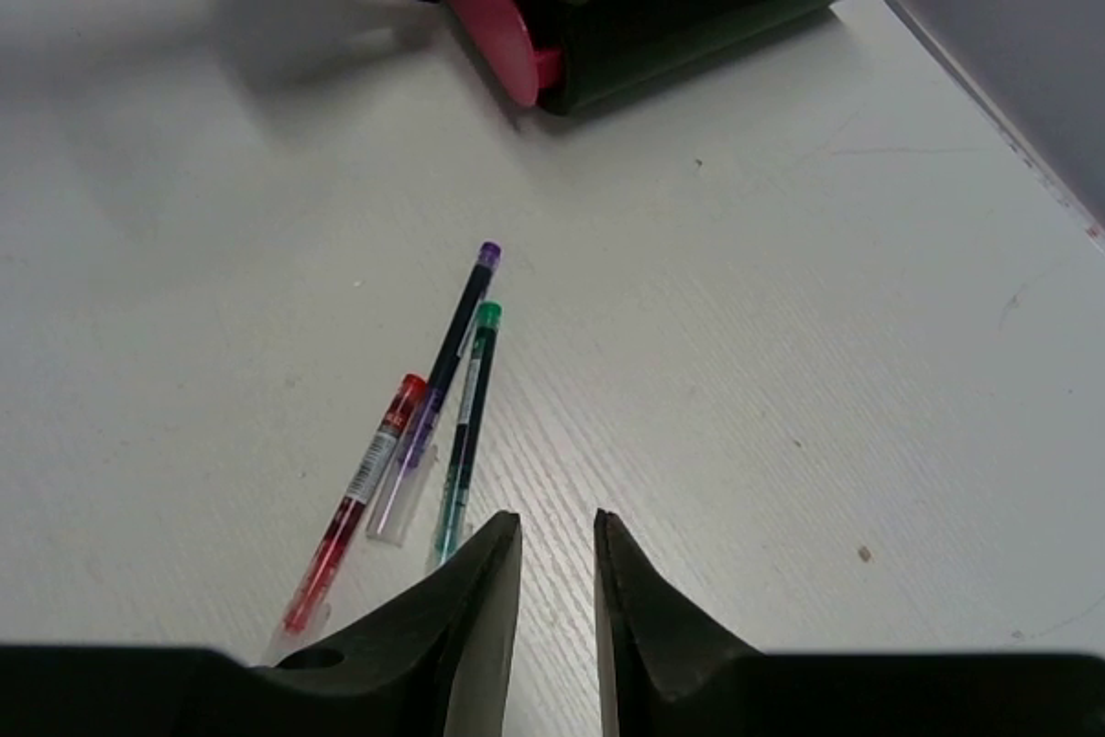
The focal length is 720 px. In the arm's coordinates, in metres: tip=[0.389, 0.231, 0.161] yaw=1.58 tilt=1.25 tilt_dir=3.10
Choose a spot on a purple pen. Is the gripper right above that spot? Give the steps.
Purple pen: pixel (400, 490)
Spot straight below the gripper: (523, 620)
Offset right in the picture ≈ -0.052 m
Offset up in the picture ≈ 0.050 m
Picture right, in the arm's axes = (cos(yaw), sin(yaw)) = (cos(1.58), sin(1.58)) = (-0.009, 1.000)
Picture up, in the arm's axes = (-sin(yaw), cos(yaw)) = (-1.000, -0.009)
Move = offset right × picture right + offset up × picture up = -0.052 × (-0.009, 1.000) + 0.050 × (-1.000, -0.009) = (-0.050, -0.052) m
Target = tip + move = (0.389, 0.231) + (-0.050, -0.052) = (0.339, 0.179) m
Length of the move = √((-0.050)² + (-0.052)²) = 0.072 m
Lined up (within 0.02 m)? 0.072 ≥ 0.02, so no
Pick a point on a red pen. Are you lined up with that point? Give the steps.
Red pen: pixel (306, 613)
Spot straight below the gripper: (523, 620)
Offset right in the picture ≈ -0.082 m
Offset up in the picture ≈ 0.001 m
Picture right, in the arm's axes = (cos(yaw), sin(yaw)) = (cos(1.58), sin(1.58)) = (-0.009, 1.000)
Picture up, in the arm's axes = (-sin(yaw), cos(yaw)) = (-1.000, -0.009)
Move = offset right × picture right + offset up × picture up = -0.082 × (-0.009, 1.000) + 0.001 × (-1.000, -0.009) = (0.000, -0.082) m
Target = tip + move = (0.389, 0.231) + (0.000, -0.082) = (0.389, 0.149) m
Length of the move = √(0.000² + (-0.082)²) = 0.082 m
Lined up (within 0.02 m)? 0.082 ≥ 0.02, so no
